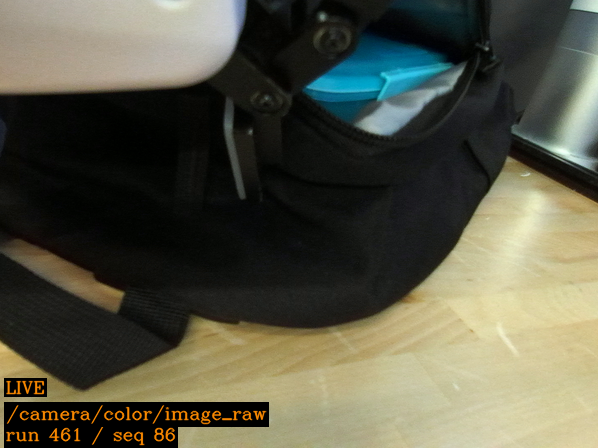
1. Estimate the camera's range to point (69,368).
Around 5.7 inches
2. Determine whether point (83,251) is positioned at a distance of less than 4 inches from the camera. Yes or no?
No
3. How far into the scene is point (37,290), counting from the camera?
Around 6.3 inches
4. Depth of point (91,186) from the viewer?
Around 7.4 inches
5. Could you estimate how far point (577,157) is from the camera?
Around 19.2 inches
